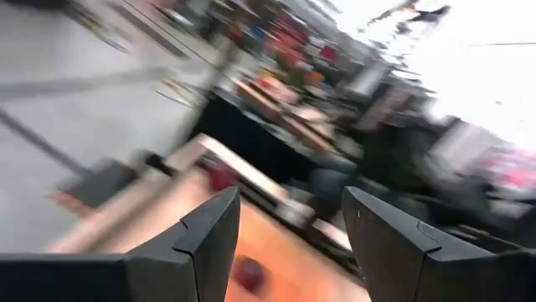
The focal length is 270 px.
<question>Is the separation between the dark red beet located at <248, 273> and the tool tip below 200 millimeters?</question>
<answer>Nope.</answer>
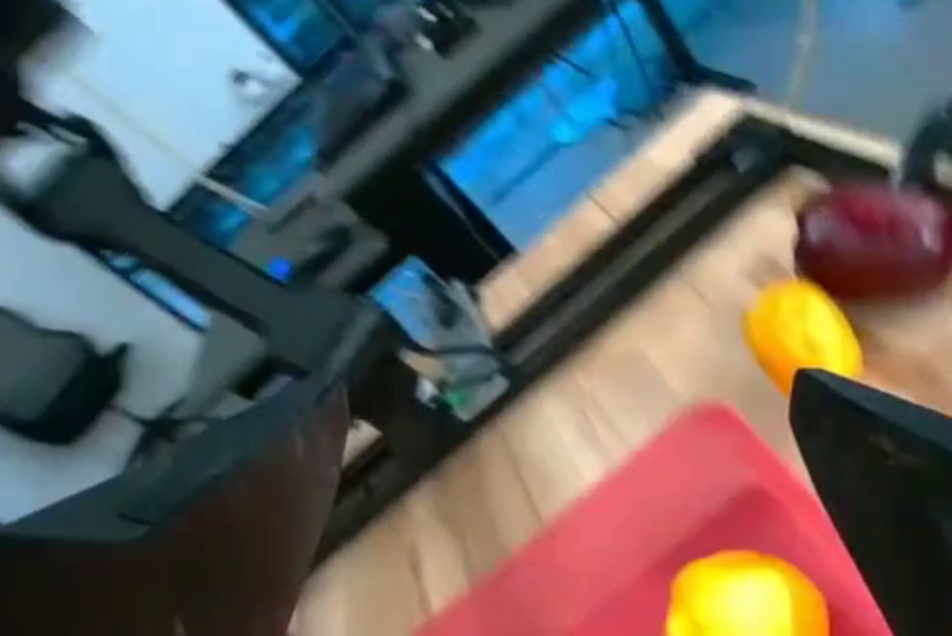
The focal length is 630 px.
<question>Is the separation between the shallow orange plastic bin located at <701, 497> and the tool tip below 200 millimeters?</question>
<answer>Nope.</answer>
